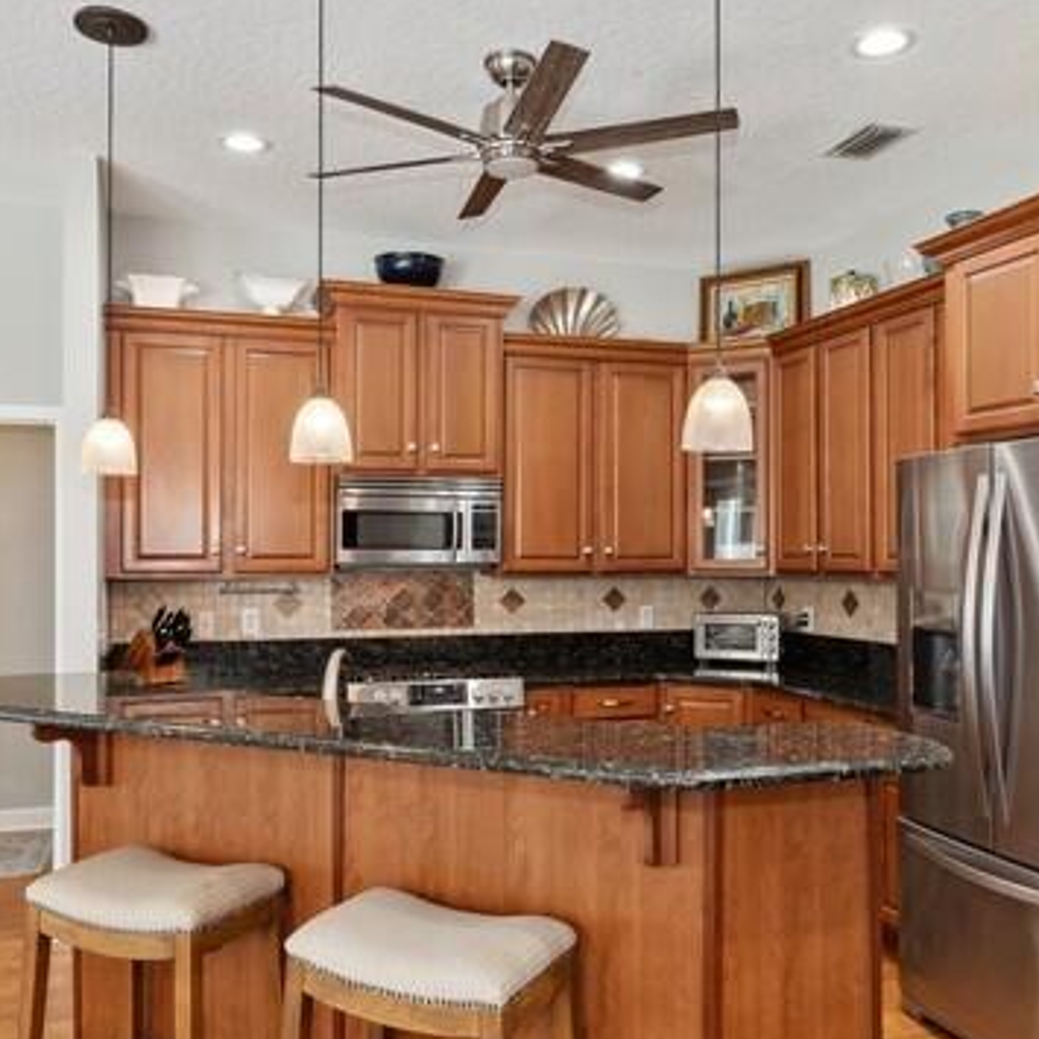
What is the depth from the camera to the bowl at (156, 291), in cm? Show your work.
Edge pixels: (124, 286), (198, 290)
Physical size across the line of sight ≈ 31.6 cm
Size in the image = sqrt((198 - 124)^2 + (290 - 286)^2) = 74 px
Focal length ≈ 970 px
Distance = focal length * physical size / size in the image = 970 * 31.6 / 74 = 414.2 cm
